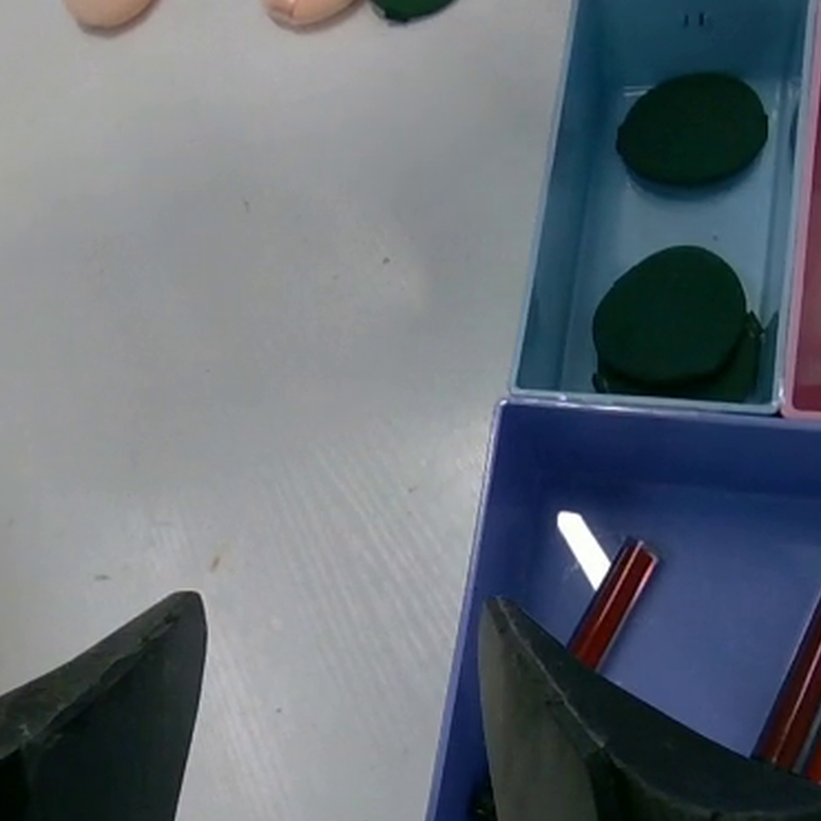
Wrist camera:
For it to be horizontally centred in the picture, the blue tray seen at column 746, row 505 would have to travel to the left.
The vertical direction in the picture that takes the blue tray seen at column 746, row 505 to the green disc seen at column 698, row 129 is up.
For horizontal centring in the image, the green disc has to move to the left.
